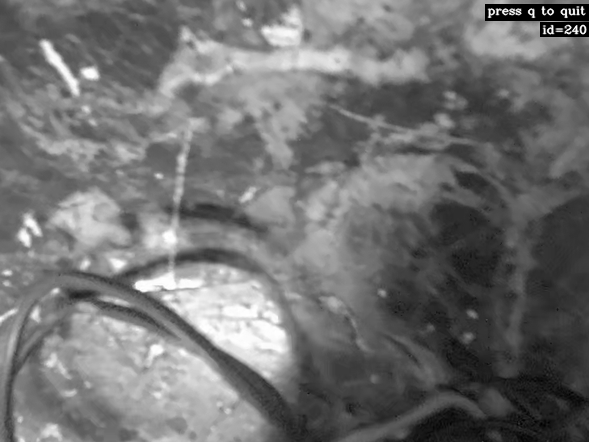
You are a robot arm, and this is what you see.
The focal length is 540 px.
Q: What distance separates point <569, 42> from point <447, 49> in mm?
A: 18 mm
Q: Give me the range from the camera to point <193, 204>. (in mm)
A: 101 mm
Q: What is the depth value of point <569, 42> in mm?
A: 79 mm
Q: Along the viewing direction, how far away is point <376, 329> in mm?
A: 98 mm
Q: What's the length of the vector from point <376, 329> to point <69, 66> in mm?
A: 70 mm
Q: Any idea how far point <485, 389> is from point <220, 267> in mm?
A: 52 mm
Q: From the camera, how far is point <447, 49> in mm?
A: 84 mm
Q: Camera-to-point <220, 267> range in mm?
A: 103 mm
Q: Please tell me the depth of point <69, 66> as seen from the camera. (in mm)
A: 101 mm
